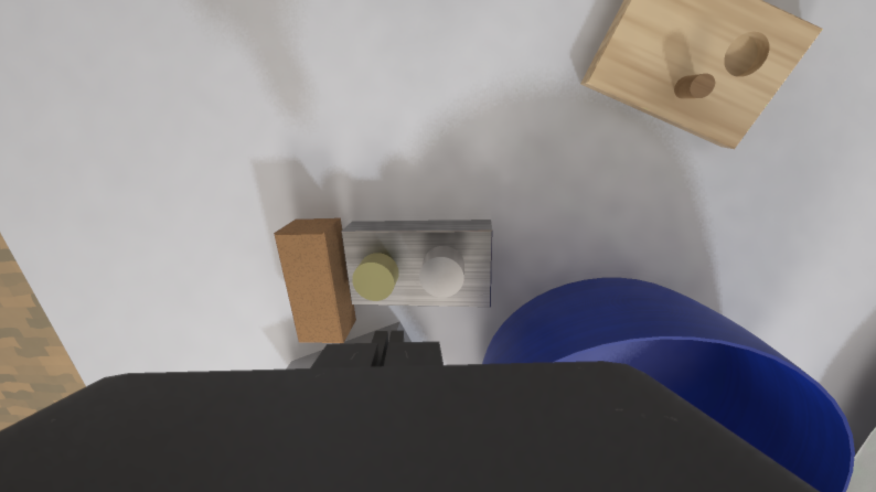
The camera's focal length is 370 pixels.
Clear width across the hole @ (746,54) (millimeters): 14
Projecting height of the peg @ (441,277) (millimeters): 13
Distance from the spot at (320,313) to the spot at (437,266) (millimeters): 65
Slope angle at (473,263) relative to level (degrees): 0
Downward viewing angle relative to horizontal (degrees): 69
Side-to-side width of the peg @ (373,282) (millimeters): 19
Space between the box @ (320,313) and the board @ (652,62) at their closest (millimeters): 120
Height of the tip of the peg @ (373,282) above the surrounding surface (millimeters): 11
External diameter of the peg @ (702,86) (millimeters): 8
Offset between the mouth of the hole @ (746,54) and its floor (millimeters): 6
